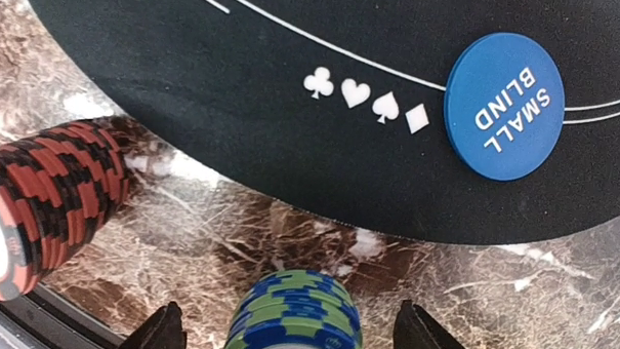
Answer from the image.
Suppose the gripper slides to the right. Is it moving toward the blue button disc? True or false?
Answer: true
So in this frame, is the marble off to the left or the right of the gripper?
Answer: right
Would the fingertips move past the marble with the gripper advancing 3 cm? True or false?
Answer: true
